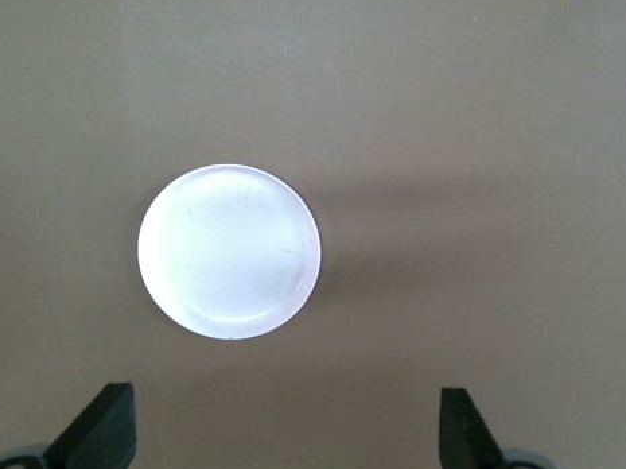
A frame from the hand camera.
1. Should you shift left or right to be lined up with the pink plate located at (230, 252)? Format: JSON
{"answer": "left"}
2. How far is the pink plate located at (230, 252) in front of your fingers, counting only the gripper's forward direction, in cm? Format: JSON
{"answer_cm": 38.3}
